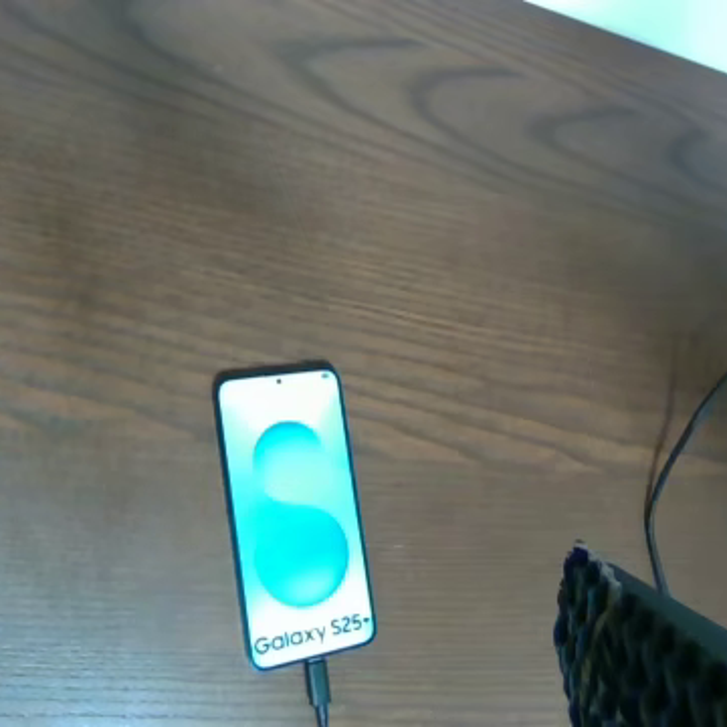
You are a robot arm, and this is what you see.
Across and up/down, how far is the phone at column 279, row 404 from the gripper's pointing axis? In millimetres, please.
Shift 5 mm right and 111 mm down.
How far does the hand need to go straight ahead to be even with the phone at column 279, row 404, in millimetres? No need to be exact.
The phone at column 279, row 404 is 251 mm ahead.
